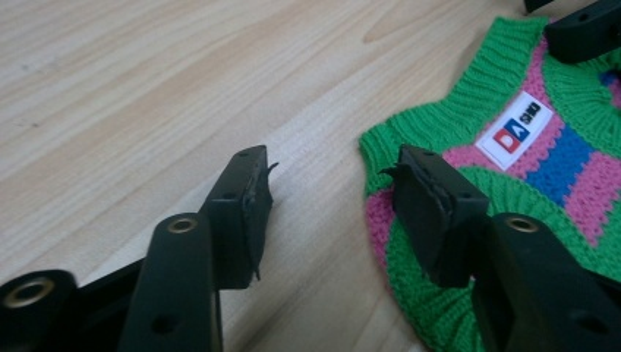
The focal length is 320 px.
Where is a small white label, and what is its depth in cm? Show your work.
Location: (511, 135)
Opposite edges: (499, 116), (531, 144)
Apparent size = √((531 - 499)² + (144 - 116)²) = 43 px
Real size ≈ 1.5 cm
Depth = focal length × real size / apparent size = 320 × 1.5 / 43 = 11.2 cm
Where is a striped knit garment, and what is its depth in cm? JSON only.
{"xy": [560, 187], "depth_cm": 11.3}
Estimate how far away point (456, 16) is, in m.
0.160
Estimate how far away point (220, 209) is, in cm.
7.3
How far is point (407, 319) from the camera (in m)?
0.097
